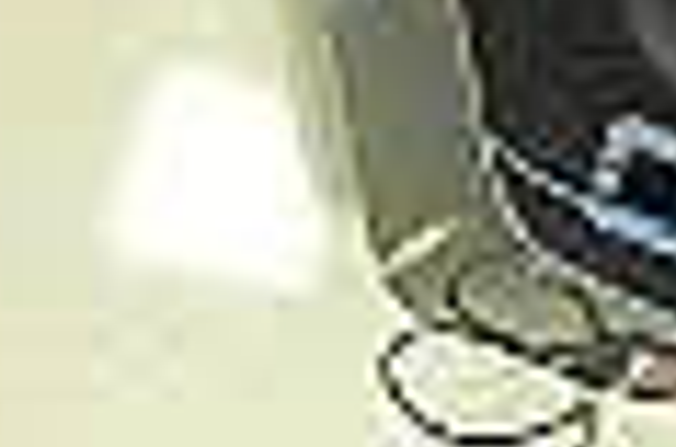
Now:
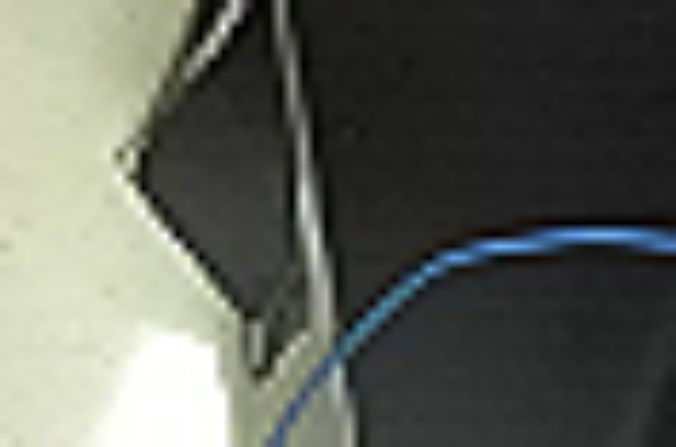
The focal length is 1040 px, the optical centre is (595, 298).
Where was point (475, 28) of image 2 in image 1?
out of view
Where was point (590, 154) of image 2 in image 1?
out of view
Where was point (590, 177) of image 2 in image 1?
out of view
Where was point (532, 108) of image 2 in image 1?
out of view
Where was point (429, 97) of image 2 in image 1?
out of view
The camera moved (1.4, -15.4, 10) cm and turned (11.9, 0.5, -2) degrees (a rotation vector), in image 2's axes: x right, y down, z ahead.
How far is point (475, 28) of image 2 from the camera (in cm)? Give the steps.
Same point in image 1: out of view, so can't triangulate
Estimated depth ≈ 37.2 cm
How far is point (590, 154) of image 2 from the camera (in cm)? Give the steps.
Same point in image 1: out of view, so can't triangulate
Estimated depth ≈ 38.2 cm
